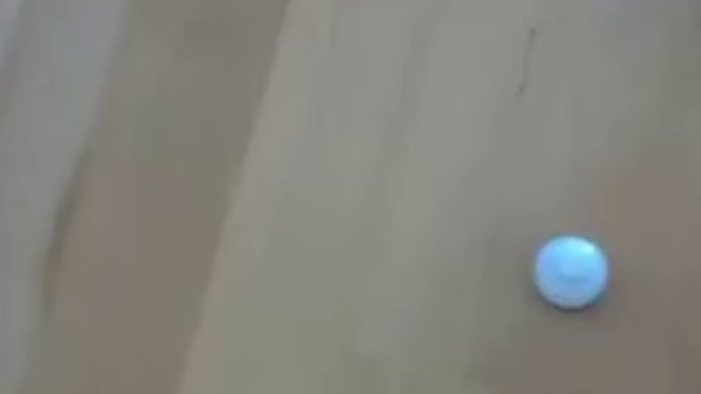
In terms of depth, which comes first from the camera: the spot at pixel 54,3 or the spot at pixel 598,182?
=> The spot at pixel 598,182
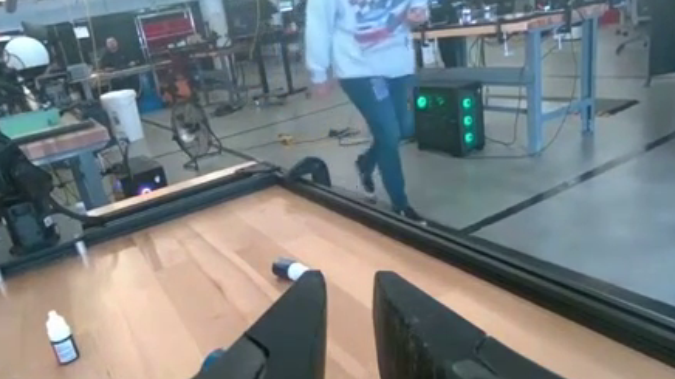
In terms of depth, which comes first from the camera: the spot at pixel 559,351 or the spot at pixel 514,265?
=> The spot at pixel 559,351
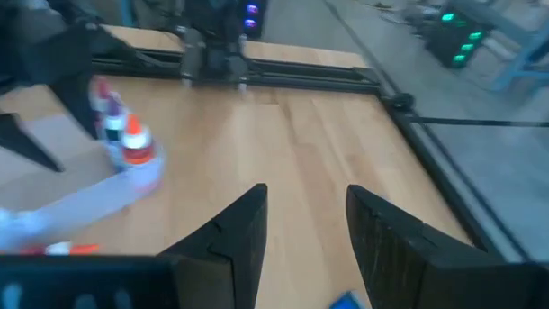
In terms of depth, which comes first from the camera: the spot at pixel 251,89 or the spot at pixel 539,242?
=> The spot at pixel 251,89
